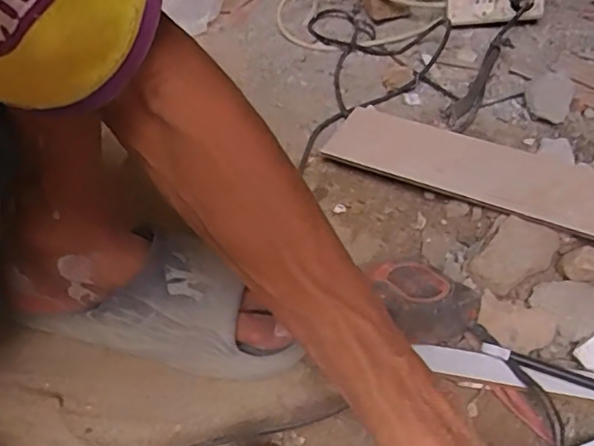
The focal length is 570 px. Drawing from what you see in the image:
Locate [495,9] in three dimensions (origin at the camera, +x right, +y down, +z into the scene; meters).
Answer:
(0.284, -0.305, 0.819)

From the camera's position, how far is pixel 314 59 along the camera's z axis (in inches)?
32.19

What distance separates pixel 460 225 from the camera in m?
0.591

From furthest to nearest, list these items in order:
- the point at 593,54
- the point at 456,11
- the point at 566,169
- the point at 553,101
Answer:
1. the point at 456,11
2. the point at 593,54
3. the point at 553,101
4. the point at 566,169

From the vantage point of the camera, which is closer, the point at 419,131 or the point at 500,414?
the point at 500,414

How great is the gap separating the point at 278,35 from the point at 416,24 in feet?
0.683

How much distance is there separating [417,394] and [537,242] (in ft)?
0.992

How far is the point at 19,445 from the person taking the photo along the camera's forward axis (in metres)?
0.465

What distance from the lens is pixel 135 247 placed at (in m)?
0.478

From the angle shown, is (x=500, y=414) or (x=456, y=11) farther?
(x=456, y=11)

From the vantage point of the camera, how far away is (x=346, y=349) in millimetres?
302

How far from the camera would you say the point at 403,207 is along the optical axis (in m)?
0.623

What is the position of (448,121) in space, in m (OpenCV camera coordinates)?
(0.189, -0.125, 0.708)

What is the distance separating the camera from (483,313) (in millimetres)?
490

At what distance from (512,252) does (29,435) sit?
1.466ft

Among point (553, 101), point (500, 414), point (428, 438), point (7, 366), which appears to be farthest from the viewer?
point (553, 101)

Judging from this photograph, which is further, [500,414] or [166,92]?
[500,414]

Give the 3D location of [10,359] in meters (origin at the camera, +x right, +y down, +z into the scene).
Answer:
(-0.250, 0.121, 0.519)

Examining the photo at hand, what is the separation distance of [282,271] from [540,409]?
0.900ft

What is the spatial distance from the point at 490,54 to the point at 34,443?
25.77 inches

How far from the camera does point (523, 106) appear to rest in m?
0.689

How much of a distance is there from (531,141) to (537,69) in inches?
5.47

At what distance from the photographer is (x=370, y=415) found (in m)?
0.295
